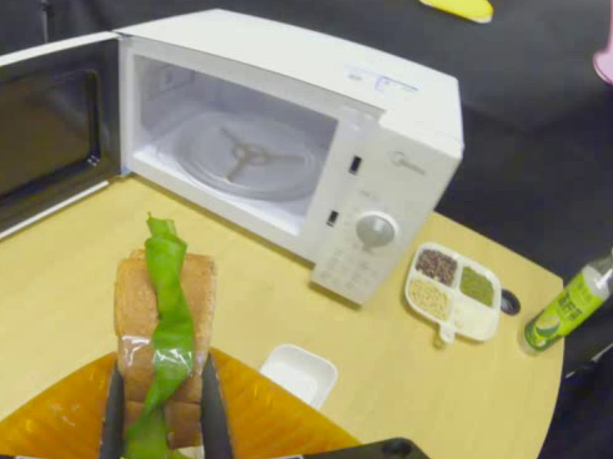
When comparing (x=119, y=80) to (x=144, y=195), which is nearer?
(x=119, y=80)

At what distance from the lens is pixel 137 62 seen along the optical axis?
45.2 centimetres

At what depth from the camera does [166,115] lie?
599 millimetres

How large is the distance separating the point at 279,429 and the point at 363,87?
0.407 meters

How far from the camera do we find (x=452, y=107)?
0.454 meters

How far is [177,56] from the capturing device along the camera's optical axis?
0.423 m

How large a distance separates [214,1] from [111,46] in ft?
1.183

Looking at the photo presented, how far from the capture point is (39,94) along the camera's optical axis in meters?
0.365

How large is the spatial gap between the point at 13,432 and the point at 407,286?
525mm

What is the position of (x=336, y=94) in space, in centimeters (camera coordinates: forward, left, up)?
(38.6, -3.8, 15.1)

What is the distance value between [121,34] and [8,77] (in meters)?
0.179

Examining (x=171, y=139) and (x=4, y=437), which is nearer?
(x=4, y=437)

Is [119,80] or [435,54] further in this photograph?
[435,54]

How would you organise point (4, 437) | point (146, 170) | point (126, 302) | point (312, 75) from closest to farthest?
point (4, 437) → point (126, 302) → point (312, 75) → point (146, 170)

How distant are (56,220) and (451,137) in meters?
0.515

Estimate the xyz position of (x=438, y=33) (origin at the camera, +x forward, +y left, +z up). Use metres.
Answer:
(0.609, -0.273, 0.368)

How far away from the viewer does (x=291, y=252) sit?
54.9cm

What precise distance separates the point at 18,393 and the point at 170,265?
321mm

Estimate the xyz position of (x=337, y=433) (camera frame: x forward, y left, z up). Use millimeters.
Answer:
(96, -14, -61)

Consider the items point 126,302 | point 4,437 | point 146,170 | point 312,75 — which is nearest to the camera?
point 4,437

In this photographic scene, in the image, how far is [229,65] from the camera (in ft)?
1.350

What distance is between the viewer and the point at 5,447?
0.061m

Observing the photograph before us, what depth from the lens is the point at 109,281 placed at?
1.414 feet
